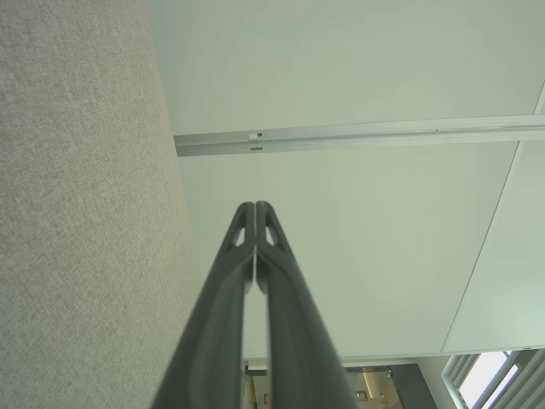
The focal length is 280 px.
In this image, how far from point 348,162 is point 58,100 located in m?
0.704

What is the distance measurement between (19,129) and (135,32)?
20.1 cm

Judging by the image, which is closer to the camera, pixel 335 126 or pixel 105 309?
pixel 105 309

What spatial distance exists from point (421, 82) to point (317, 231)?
0.479 metres

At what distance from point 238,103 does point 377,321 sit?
91.7 cm

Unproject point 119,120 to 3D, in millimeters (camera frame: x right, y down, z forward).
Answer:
(-143, -79, 244)

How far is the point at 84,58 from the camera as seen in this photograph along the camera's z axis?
196 millimetres

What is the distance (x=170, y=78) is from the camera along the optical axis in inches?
25.93

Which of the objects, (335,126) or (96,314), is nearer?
(96,314)

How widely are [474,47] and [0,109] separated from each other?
851mm

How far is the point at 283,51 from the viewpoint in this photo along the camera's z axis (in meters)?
0.641

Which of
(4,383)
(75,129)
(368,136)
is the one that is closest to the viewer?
(4,383)

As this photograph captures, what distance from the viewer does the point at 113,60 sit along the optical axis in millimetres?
235

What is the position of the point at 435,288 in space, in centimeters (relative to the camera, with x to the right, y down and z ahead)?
(55.0, 28.6, 99.1)

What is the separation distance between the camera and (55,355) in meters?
0.167

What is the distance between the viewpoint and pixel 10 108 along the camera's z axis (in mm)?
136

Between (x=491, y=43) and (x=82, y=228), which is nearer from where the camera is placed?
(x=82, y=228)

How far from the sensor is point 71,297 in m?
0.181

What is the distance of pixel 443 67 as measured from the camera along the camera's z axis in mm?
662

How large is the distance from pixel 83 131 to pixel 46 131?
3.6 cm

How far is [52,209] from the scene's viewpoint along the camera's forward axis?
0.166m

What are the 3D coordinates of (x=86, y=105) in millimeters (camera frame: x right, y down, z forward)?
(-145, -77, 198)

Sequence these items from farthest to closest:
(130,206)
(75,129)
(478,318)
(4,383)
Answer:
(478,318) > (130,206) > (75,129) > (4,383)
